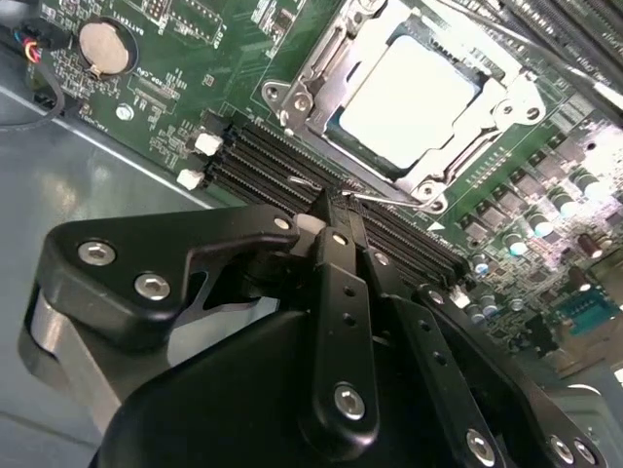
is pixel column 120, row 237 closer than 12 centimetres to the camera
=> yes
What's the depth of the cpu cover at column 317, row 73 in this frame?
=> 15.3 centimetres
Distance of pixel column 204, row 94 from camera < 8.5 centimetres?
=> no
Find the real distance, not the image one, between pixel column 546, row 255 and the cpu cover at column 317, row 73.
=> 14.9 centimetres
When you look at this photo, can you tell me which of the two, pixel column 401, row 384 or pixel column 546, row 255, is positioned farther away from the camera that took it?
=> pixel column 546, row 255
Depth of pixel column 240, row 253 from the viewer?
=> 10.5 centimetres
